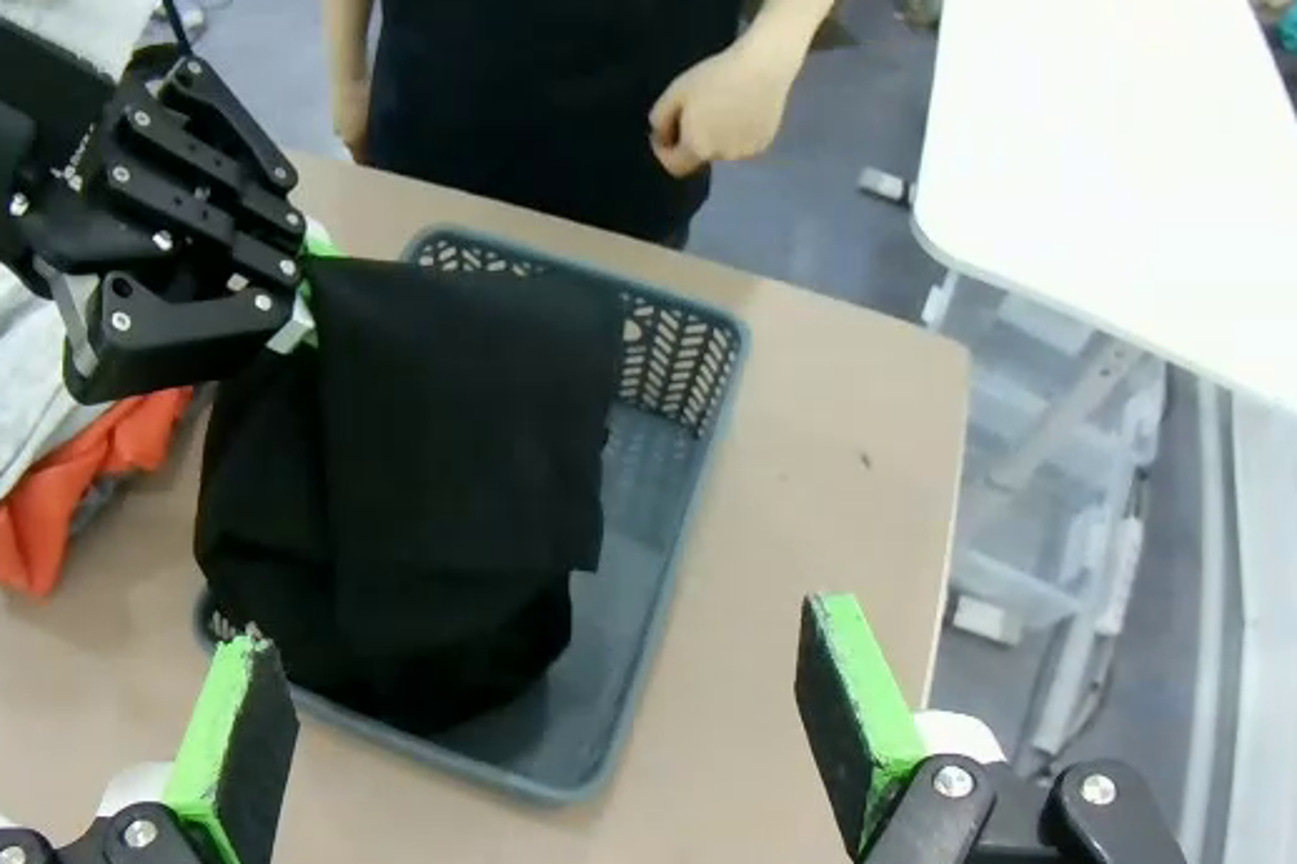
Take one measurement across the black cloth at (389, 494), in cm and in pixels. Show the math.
Actual span ~ 13.8 cm
Opposite edges: (203, 476), (602, 516)
Span in pixels = sqrt((602 - 203)**2 + (516 - 476)**2) = 401 px
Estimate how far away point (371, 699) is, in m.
0.470
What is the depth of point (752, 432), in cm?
64.5
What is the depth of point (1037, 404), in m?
1.602
